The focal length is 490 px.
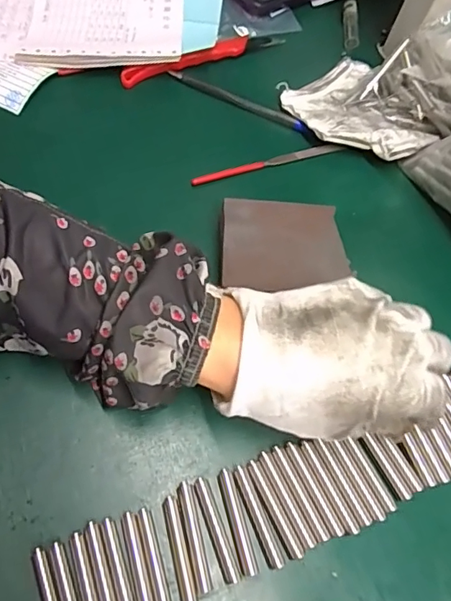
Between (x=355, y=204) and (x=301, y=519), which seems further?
(x=355, y=204)

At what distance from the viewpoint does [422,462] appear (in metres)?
0.30

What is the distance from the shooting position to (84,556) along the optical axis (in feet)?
0.81

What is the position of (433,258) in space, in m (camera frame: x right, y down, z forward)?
(0.160, -0.038, 0.414)

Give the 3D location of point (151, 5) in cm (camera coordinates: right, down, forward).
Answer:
(-7.5, -29.0, 44.5)

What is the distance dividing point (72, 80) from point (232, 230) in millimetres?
215

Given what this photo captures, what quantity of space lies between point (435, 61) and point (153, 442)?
0.35 meters

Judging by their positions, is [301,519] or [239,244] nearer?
[301,519]

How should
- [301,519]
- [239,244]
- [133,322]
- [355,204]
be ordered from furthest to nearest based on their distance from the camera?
1. [355,204]
2. [239,244]
3. [301,519]
4. [133,322]

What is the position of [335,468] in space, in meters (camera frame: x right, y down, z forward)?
(0.055, 0.087, 0.286)

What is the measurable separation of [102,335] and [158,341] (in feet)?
0.09

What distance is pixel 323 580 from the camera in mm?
267

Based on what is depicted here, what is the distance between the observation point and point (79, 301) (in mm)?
231

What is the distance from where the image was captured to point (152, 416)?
0.28 m

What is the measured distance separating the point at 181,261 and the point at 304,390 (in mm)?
84

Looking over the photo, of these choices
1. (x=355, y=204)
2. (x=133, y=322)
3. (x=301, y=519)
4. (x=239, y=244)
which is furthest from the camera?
(x=355, y=204)

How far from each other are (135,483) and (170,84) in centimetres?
32.2

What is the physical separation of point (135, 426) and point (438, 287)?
268 mm

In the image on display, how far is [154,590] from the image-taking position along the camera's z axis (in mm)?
248

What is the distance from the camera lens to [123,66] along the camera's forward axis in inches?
15.55

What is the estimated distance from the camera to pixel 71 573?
0.799 ft

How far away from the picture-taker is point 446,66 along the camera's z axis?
15.40 inches
